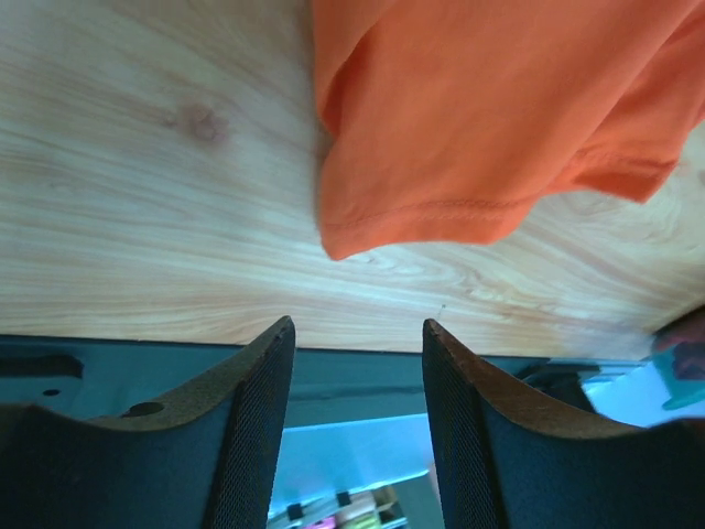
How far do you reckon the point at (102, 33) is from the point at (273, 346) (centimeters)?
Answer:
8.1 cm
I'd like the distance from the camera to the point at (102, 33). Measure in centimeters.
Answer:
9.1 cm
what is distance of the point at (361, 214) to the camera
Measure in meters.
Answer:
0.157 m
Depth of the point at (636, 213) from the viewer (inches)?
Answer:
9.6 in
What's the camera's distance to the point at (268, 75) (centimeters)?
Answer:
11.0 cm
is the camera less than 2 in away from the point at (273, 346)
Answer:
no
